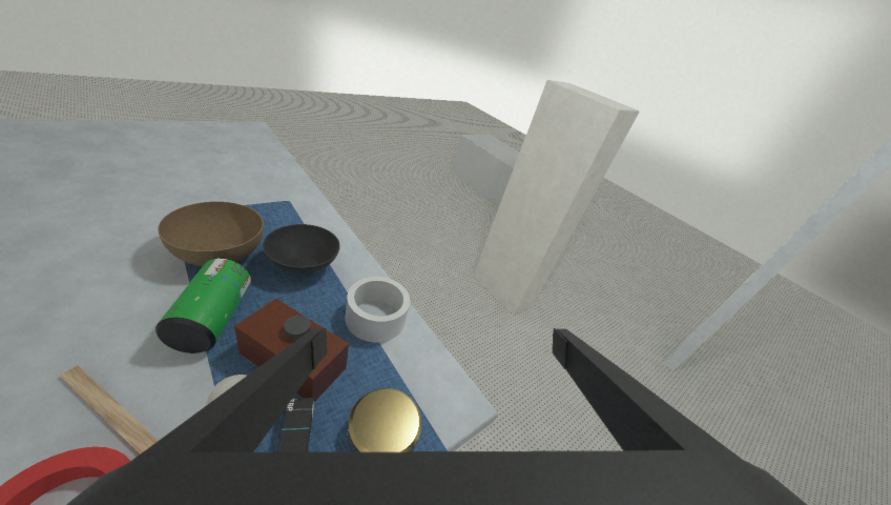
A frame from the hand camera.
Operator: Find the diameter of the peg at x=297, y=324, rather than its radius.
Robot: about 3.1cm
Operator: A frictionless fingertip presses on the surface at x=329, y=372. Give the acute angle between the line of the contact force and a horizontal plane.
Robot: about 0 degrees
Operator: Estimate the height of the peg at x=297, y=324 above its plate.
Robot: about 1.2cm
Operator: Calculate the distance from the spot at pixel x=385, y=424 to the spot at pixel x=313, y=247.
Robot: about 36.0cm
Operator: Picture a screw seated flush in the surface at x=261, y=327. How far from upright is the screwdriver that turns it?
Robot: about 0 degrees
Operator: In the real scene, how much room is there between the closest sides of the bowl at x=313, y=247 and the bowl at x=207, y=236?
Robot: about 0.7cm
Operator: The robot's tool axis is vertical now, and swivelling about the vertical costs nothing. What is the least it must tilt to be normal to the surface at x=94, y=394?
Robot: about 0 degrees
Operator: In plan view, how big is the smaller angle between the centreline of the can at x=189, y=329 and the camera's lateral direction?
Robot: about 87 degrees
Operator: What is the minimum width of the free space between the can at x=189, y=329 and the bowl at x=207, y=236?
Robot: about 1.1cm
